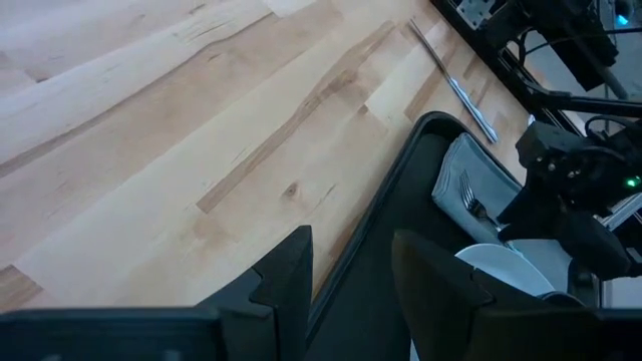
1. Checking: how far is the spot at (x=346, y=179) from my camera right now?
329 millimeters
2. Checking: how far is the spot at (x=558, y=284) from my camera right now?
424 millimeters
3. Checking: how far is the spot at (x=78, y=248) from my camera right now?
202 millimeters
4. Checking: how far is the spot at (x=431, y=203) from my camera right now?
374 millimeters
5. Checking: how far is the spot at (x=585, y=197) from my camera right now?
313 millimeters
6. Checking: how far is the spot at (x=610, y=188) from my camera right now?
301 millimeters
